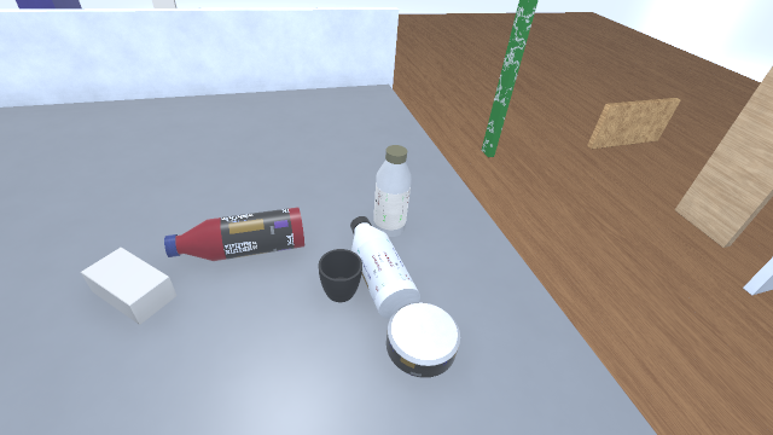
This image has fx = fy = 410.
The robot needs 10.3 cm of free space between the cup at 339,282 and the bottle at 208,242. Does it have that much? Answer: no
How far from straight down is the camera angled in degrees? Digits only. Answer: 50
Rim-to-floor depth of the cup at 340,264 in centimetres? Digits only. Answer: 4.6
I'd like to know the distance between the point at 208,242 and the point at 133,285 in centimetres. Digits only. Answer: 9.7
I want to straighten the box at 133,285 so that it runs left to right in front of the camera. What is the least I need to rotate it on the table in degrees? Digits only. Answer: 30
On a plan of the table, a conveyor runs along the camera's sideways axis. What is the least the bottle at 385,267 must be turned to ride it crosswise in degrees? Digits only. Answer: 25
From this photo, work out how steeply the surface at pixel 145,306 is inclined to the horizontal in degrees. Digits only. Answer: 90
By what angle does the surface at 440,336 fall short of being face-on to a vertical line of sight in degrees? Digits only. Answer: 0
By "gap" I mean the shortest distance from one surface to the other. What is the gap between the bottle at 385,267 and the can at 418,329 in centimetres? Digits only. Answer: 0.5
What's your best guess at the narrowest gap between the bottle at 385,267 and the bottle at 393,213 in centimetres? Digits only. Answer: 1.5
